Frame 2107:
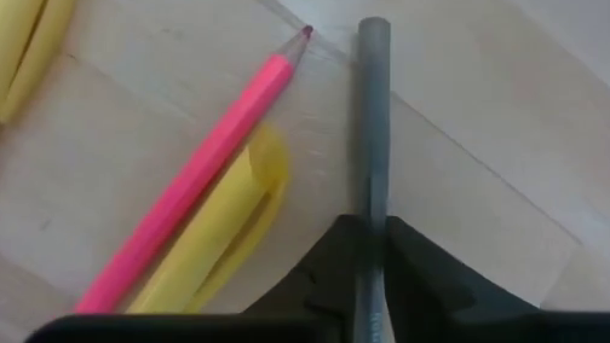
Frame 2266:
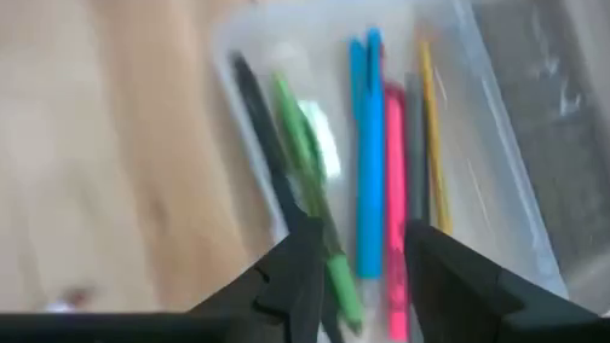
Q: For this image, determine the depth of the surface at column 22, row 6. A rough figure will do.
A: 180 mm
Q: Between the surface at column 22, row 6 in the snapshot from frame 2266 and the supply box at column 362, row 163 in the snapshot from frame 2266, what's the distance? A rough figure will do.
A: 172 mm
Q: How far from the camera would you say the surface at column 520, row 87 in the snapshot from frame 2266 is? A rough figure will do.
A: 251 mm
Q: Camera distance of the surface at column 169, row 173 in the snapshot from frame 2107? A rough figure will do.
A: 103 mm
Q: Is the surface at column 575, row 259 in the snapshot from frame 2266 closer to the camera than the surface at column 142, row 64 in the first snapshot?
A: no
